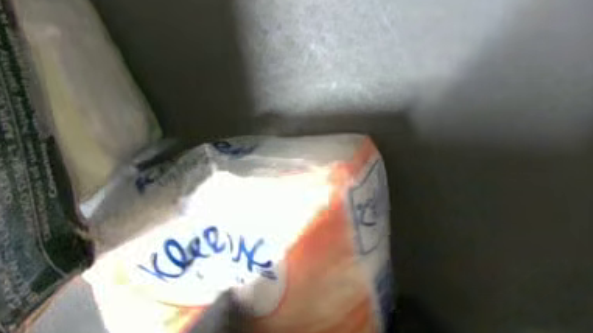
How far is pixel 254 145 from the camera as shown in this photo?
0.09 meters

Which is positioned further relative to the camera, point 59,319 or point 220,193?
point 59,319

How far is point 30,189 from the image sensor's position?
0.07 m

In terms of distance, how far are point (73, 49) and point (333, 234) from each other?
5.2 cm

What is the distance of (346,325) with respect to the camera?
80 mm

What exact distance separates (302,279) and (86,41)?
5.4 cm

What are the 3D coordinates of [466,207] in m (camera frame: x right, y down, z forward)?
(0.031, 0.007, 0.092)

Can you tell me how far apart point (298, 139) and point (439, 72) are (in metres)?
0.03

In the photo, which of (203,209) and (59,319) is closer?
(203,209)

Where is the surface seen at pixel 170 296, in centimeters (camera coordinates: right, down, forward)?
(-2.1, 2.2, 8.7)

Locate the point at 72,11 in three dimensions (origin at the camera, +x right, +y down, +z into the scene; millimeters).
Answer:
(-38, -26, 85)

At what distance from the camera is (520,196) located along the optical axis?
8.9 centimetres

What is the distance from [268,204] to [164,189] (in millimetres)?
20

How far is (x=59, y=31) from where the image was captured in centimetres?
8.0

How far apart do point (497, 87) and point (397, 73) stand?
17 mm

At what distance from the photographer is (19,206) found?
0.226ft

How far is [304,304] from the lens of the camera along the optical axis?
79 mm

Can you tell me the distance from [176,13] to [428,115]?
0.05 metres

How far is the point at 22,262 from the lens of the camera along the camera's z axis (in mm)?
69

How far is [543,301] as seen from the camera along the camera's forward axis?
0.10m
